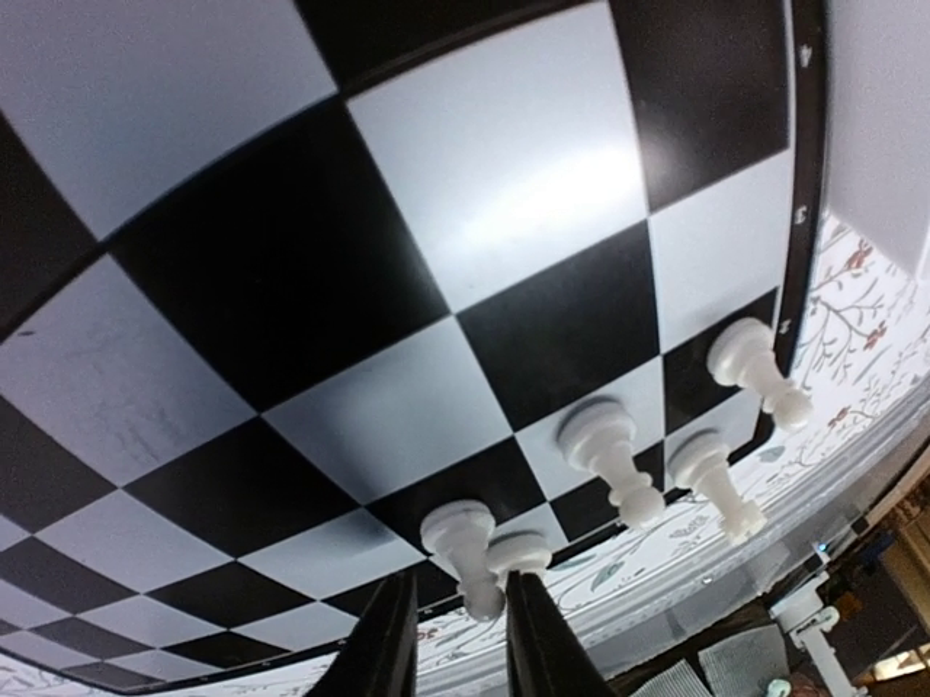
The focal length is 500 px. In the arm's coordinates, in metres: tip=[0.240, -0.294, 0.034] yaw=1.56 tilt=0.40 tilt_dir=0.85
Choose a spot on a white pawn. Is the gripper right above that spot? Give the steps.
White pawn: at (741, 359)
Going straight down, the gripper lands at: (442, 533)
Offset right in the picture: about 0.062 m
Offset up in the picture: about 0.040 m
Picture right, in the arm's axes = (cos(yaw), sin(yaw)) = (cos(1.56), sin(1.56)) = (0.011, 1.000)
Picture up, in the arm's axes = (-sin(yaw), cos(yaw)) = (-1.000, 0.011)
Move = offset right * picture right + offset up * picture up = 0.062 * (0.011, 1.000) + 0.040 * (-1.000, 0.011) = (-0.039, 0.062) m
Goal = tip + move = (0.240, -0.294) + (-0.039, 0.062) = (0.201, -0.232) m
Distance to move = sqrt((-0.039)^2 + 0.062^2) = 0.073 m
Lined up (within 0.02 m)? 0.073 >= 0.02, so no
